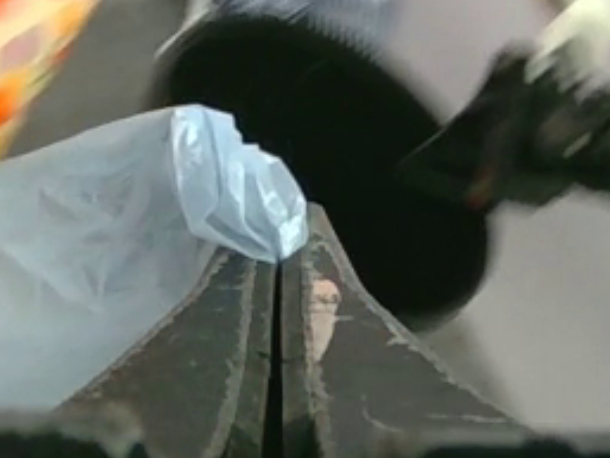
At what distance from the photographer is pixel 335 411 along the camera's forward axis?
0.260ft

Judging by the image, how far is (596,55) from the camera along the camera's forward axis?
0.631m

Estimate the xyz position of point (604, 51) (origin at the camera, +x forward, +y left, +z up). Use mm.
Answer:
(631, -186, 111)

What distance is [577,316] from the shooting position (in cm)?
100.7

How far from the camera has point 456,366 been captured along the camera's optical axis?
3.372ft

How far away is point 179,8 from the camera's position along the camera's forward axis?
1071mm

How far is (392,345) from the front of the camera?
0.312ft

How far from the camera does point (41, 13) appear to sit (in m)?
0.525

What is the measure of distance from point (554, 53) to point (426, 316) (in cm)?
18.1

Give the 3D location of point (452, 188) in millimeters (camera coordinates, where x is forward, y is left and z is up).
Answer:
(669, -95, 27)

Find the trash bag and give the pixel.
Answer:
(221, 181)

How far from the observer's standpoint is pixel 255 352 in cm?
9.5

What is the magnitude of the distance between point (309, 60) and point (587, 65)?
20.0cm
